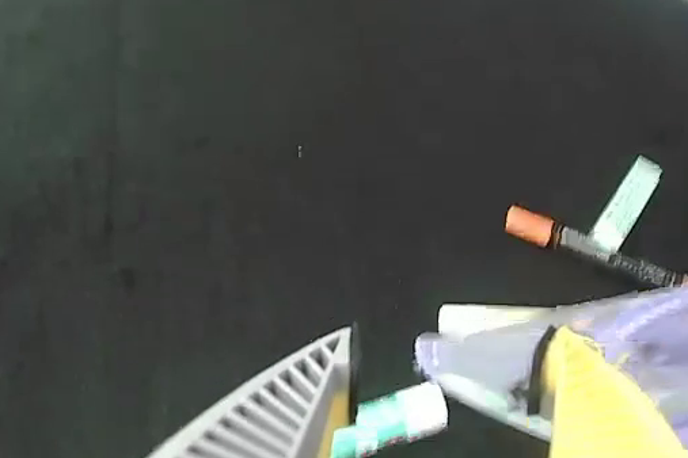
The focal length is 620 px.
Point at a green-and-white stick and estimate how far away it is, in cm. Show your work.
Location: (390, 426)
Edges: (376, 400), (392, 444)
Apparent size = sqrt((392 - 376)^2 + (444 - 400)^2) = 47 px
True size ≈ 2.2 cm
Distance = focal length * true size / apparent size = 620 * 2.2 / 47 = 29.0 cm
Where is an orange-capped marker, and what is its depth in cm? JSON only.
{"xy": [584, 247], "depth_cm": 34.5}
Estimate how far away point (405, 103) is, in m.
0.37
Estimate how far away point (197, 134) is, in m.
0.36
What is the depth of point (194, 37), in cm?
38.1
